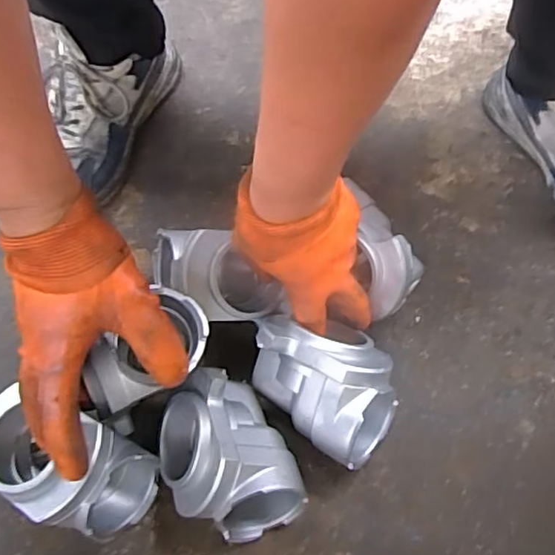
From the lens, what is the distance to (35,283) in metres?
0.345

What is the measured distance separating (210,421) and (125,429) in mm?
98

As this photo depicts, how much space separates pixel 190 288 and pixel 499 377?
293mm

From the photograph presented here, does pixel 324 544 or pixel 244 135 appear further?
pixel 244 135

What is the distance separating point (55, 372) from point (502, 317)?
0.408 meters

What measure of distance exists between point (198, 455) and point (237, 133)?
1.306 feet

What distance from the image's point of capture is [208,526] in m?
0.471

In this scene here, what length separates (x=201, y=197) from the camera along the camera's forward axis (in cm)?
62.7

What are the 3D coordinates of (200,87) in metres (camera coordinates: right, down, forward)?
(-0.092, -0.227, 0.723)

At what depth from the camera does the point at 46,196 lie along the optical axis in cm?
33.7

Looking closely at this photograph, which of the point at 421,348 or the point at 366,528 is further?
the point at 421,348

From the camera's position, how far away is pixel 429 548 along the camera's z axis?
44.9cm

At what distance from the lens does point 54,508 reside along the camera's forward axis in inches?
15.56

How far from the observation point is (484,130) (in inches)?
26.17

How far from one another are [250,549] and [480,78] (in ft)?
1.920

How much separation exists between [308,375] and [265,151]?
18.1 cm

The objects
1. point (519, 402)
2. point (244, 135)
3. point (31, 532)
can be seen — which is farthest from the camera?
point (244, 135)

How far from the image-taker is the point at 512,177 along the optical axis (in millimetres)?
636

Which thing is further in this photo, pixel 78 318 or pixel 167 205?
pixel 167 205

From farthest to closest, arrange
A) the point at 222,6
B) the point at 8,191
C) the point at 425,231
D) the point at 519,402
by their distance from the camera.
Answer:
the point at 222,6
the point at 425,231
the point at 519,402
the point at 8,191

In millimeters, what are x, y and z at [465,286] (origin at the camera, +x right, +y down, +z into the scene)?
(185, 9, 572)

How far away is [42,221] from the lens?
341 mm

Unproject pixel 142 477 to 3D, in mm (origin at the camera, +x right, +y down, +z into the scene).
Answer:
(-111, 164, 468)
